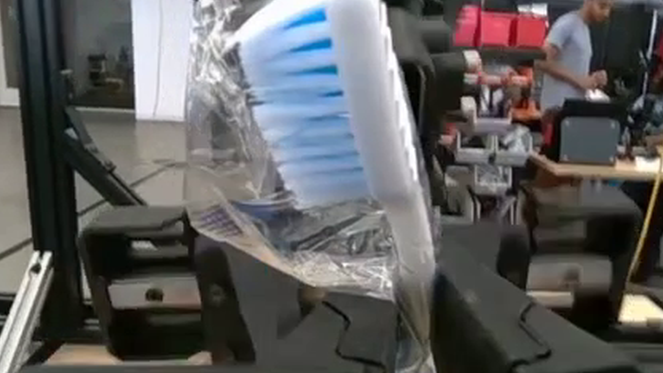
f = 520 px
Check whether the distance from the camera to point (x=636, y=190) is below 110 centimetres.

no

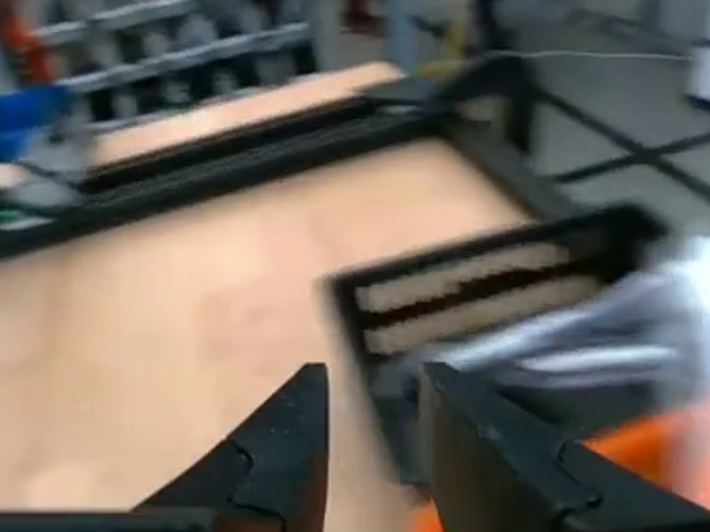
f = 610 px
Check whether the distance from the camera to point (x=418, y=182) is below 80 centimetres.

yes

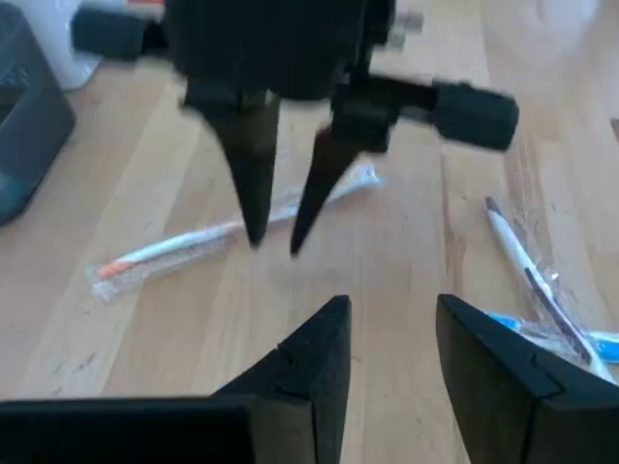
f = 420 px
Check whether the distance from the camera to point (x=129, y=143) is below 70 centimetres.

yes

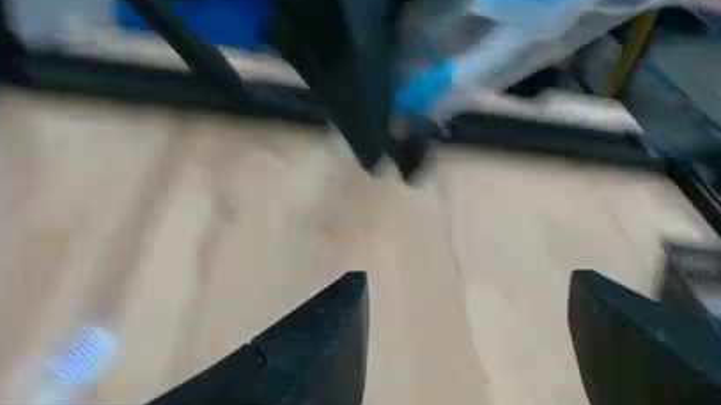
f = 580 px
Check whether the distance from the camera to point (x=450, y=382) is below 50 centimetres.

yes

